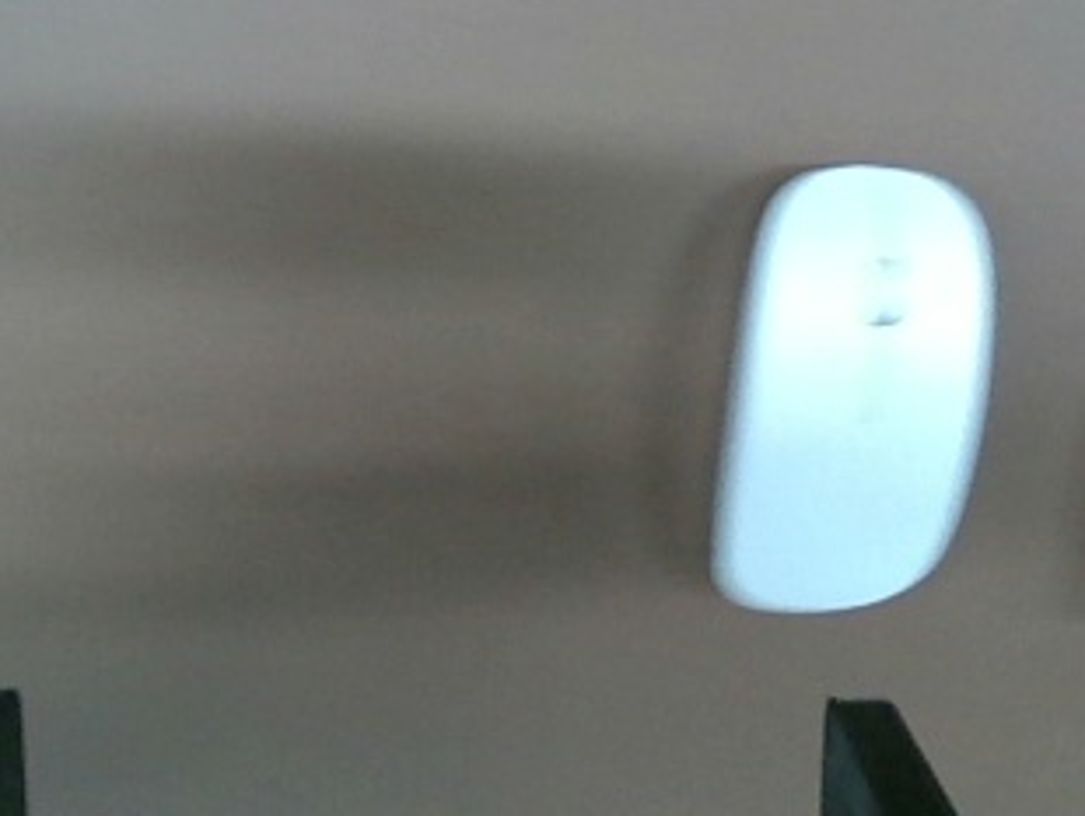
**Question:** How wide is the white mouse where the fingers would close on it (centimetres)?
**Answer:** It's about 6.0 cm across.

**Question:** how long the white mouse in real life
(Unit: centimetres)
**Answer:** 11.0 cm.

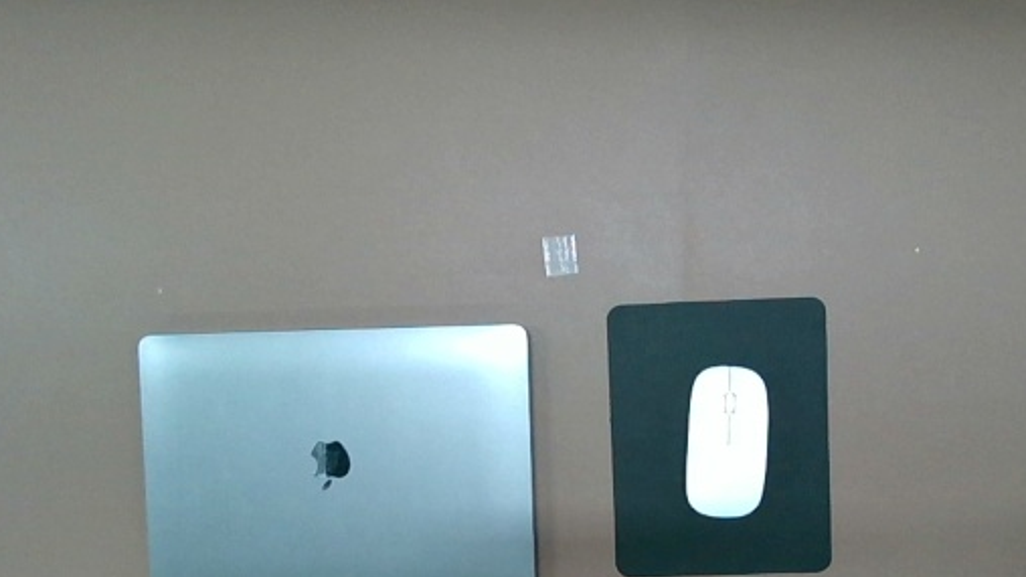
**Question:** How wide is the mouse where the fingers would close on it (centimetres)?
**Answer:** It's about 5.9 cm across.

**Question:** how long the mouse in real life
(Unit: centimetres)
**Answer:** 11.3 cm.

